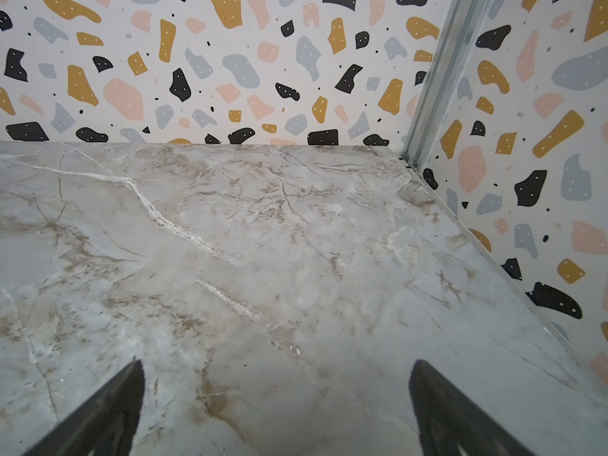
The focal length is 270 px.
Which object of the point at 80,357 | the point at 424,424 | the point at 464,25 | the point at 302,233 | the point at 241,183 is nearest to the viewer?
the point at 424,424

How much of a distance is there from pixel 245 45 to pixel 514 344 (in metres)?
0.448

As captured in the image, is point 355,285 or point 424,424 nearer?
point 424,424

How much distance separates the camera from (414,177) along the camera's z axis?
0.425 m

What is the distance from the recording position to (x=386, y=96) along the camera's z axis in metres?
0.465

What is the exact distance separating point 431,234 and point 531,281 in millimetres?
129

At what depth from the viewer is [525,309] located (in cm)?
26.3

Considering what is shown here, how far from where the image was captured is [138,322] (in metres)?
0.200

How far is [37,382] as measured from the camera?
16.2cm

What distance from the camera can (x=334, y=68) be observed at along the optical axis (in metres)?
0.426

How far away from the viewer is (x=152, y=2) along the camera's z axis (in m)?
0.337

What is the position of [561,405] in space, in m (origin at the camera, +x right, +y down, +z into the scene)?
(0.172, 0.111, 0.204)

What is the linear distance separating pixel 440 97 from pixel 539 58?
5.19 inches

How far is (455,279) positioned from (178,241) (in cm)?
27.7

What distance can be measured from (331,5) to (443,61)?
7.29 inches

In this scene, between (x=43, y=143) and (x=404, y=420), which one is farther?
(x=43, y=143)

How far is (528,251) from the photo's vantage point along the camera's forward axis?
0.345 m

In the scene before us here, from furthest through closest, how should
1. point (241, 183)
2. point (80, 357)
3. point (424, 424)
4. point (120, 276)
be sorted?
1. point (241, 183)
2. point (120, 276)
3. point (80, 357)
4. point (424, 424)

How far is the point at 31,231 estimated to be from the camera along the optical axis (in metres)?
0.253

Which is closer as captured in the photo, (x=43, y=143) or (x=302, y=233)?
(x=302, y=233)

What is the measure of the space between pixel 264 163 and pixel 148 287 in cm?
24.6

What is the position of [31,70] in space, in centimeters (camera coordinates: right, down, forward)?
(-40.2, -21.8, 35.3)

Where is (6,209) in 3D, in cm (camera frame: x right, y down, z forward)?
(-33.6, -2.0, 27.1)
